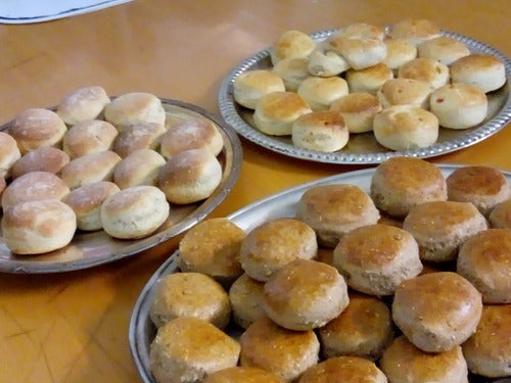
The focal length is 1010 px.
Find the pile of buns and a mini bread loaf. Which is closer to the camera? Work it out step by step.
Pile of buns: at (370, 87), depth ~ 105.5 cm
Mini bread loaf: at (436, 310), depth ~ 71.3 cm
Depths: 71.3 < 105.5
Answer: mini bread loaf
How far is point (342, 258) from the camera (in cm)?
76.1
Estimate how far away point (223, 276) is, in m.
0.803
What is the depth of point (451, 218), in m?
0.778
